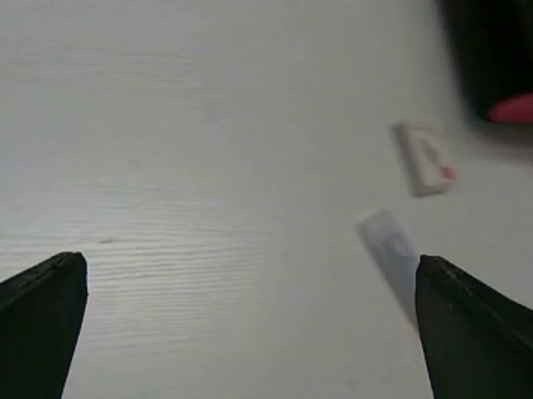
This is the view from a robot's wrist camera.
### Find the distance between the small white eraser near (422, 146) and the camera. A rough figure will do.
Approximately 42 cm

### narrower than 7.6 cm, the small white eraser near (422, 146)? Yes or no?
Yes

### length the small white eraser near (422, 146) please
A rough figure will do.
Approximately 5 cm

